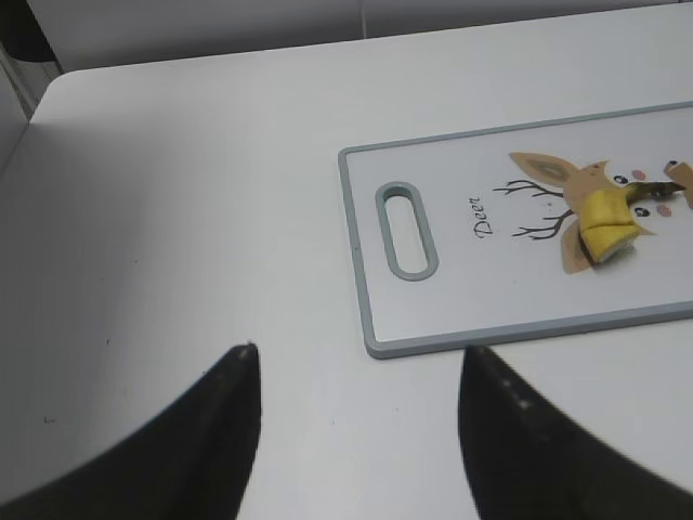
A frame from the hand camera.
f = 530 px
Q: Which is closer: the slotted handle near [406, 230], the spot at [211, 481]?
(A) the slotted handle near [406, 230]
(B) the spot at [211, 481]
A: (B)
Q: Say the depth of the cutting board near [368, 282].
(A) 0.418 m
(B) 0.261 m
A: (A)
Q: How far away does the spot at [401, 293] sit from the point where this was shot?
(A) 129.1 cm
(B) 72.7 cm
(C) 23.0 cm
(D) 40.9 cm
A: (D)
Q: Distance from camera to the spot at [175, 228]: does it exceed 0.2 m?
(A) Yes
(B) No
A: (A)
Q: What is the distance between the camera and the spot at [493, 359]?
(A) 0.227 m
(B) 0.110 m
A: (B)
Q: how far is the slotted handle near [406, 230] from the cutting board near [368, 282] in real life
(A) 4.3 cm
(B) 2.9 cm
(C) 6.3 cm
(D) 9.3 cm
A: (C)
